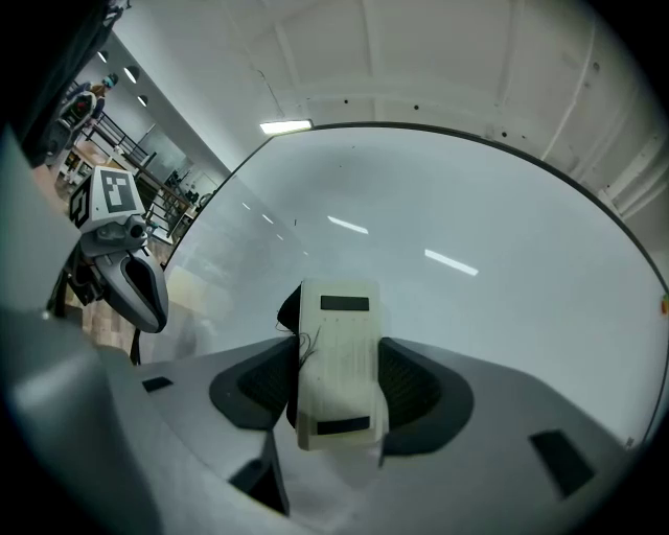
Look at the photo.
Operator: Which of the eraser at (337, 350) and point (234, 148) is at the greater distance from the camera?
a) the eraser at (337, 350) b) point (234, 148)
Robot: b
Operator: How far away does point (418, 380) sit from the point where this was shot?
a) 6 centimetres b) 12 centimetres
Robot: a
Operator: Quick one: point (409, 162) or point (280, 404), which is farther out from the camera?
a) point (409, 162) b) point (280, 404)
Robot: a
Operator: How far is point (446, 264) from me, looking through this camera?
a) 5 centimetres b) 12 centimetres c) 7 centimetres
Robot: b
Operator: Which would the camera see as farther away: point (224, 142) or point (258, 200)?
a) point (224, 142) b) point (258, 200)
Robot: a
